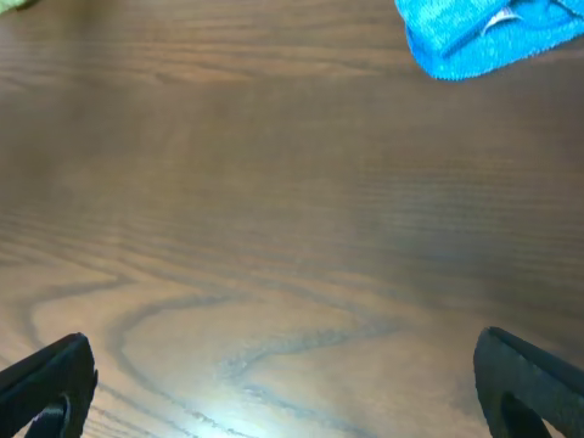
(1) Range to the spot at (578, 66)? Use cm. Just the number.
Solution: 25.6
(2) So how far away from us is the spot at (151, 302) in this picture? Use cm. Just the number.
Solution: 27.7
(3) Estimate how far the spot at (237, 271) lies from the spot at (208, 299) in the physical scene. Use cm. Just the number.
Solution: 2.7
